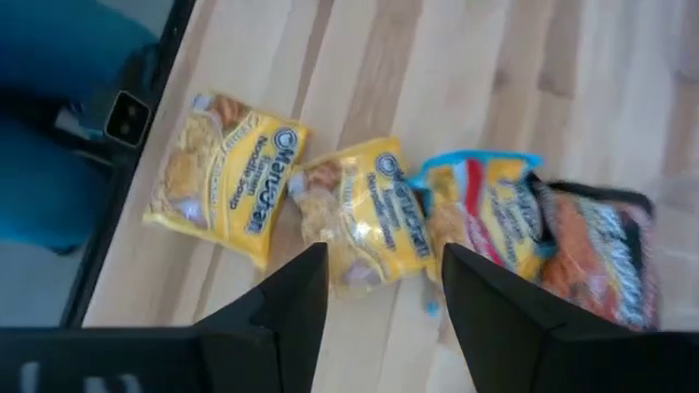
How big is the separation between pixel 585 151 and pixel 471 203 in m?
0.155

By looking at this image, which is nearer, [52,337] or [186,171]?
[52,337]

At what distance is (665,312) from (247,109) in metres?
0.434

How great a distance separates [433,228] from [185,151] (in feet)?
0.754

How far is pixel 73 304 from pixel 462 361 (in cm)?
36.8

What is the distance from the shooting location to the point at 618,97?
35.9 centimetres

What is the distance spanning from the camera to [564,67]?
364mm

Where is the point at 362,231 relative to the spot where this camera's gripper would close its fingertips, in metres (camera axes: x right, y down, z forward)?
(-0.004, 0.011, 0.200)

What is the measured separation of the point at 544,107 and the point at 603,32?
0.355ft

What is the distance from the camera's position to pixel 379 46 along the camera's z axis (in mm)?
368

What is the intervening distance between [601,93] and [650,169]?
0.295 ft

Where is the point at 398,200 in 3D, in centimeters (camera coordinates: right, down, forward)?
(3.9, 0.2, 31.7)

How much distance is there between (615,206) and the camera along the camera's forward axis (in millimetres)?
310

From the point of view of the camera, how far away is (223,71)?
36.5 cm

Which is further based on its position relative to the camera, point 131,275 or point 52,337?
point 131,275

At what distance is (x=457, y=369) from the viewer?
0.322 m

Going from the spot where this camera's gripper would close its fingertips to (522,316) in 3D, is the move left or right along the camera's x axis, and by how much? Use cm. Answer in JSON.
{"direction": "right", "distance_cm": 2.0}

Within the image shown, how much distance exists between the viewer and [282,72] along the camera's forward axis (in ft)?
1.196

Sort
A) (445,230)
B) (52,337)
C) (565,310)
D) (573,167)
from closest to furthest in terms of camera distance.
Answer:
(52,337), (565,310), (445,230), (573,167)

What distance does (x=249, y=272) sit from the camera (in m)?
0.334

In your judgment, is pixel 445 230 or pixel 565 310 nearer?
pixel 565 310

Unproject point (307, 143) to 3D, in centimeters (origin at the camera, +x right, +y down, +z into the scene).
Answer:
(-4.6, -5.5, 35.4)

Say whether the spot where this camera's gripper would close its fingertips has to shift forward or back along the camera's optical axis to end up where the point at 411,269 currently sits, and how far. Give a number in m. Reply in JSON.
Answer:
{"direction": "forward", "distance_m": 0.198}

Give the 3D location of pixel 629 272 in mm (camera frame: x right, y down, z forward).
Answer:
(226, 61, 287)

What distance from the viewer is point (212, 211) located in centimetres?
31.1

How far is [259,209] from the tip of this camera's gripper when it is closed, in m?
0.225

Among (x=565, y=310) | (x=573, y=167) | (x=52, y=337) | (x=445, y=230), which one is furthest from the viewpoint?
(x=573, y=167)
